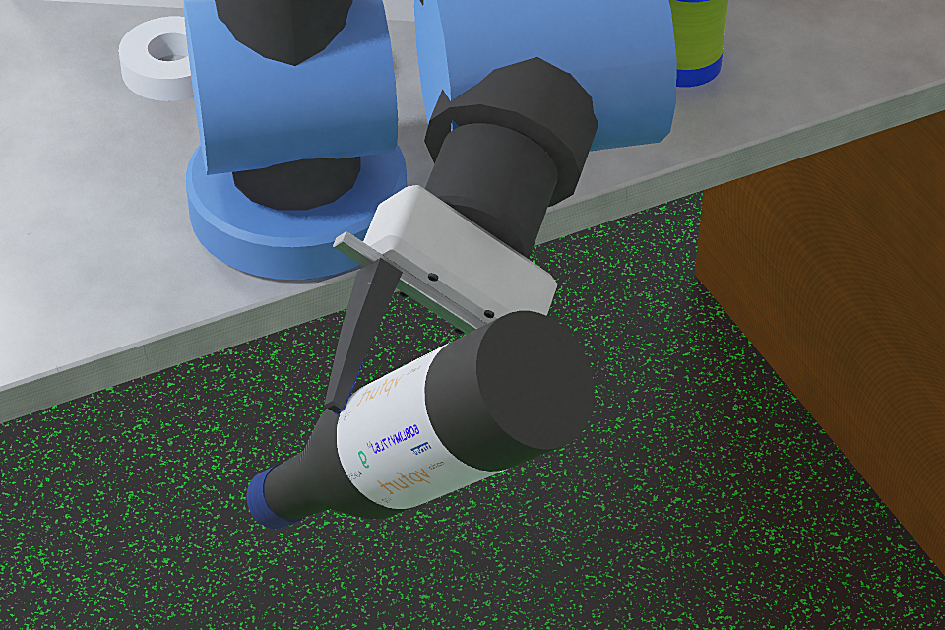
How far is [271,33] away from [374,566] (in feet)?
3.970

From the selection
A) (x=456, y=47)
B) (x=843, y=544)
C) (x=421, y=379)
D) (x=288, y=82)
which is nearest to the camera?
(x=421, y=379)

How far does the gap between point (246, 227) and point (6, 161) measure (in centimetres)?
20.0

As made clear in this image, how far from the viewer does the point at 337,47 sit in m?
1.243

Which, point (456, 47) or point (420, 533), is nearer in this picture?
point (456, 47)

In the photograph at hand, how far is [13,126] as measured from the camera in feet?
4.677

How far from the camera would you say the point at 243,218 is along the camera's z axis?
1.308 meters

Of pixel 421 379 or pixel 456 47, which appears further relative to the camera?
pixel 456 47

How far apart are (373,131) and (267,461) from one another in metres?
1.242

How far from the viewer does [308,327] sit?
103.30 inches

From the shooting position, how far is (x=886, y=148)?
2.183 meters

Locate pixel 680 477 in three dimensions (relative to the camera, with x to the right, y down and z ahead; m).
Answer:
(0.239, 0.187, 2.450)

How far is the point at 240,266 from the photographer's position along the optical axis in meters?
1.317

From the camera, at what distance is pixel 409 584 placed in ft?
7.666

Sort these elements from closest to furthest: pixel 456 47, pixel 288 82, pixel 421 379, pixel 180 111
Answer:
1. pixel 421 379
2. pixel 456 47
3. pixel 288 82
4. pixel 180 111

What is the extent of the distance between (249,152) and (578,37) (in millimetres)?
283

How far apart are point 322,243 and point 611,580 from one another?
112.4 centimetres

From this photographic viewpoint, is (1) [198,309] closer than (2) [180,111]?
Yes

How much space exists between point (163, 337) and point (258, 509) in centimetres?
25.9

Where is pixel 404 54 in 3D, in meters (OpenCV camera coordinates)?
(-0.048, -0.181, 1.485)

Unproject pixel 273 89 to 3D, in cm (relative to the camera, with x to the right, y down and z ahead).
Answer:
(-11.6, -13.1, 123.9)

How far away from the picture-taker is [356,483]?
95.8cm

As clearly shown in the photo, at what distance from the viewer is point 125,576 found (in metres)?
2.342
